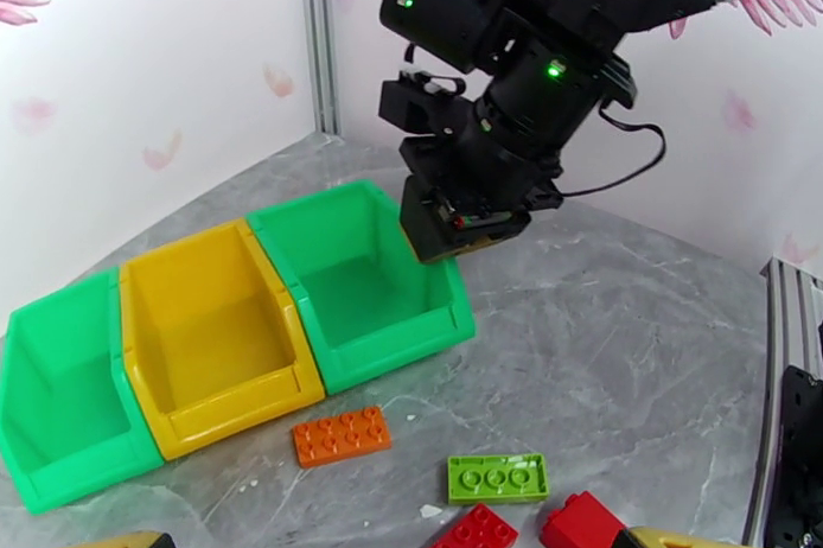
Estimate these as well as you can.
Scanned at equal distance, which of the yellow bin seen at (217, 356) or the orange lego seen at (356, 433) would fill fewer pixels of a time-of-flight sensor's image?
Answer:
the orange lego
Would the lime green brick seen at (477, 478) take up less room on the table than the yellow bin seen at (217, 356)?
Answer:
yes
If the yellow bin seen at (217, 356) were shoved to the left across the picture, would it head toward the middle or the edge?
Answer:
the edge
